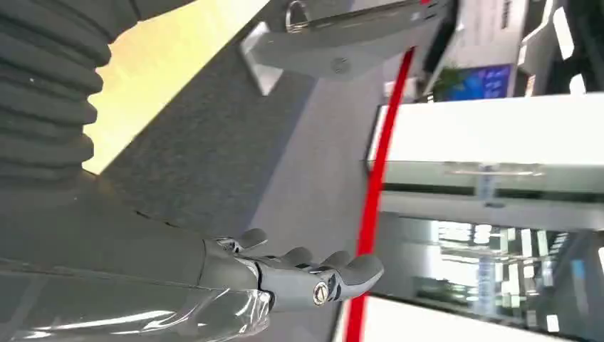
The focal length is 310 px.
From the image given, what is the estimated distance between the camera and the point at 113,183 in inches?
44.45
